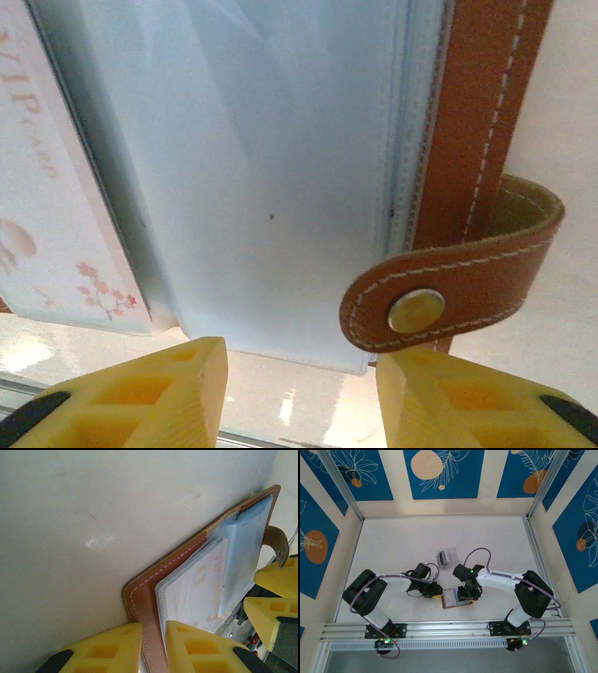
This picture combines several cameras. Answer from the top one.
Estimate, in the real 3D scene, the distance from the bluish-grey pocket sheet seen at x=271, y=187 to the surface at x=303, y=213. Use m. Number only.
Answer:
0.009
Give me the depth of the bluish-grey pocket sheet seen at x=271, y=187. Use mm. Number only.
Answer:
76
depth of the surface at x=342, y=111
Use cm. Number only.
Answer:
6.4
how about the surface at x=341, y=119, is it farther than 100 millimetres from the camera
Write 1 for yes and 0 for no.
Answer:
0
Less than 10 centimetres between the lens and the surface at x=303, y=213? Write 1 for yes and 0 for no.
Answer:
1
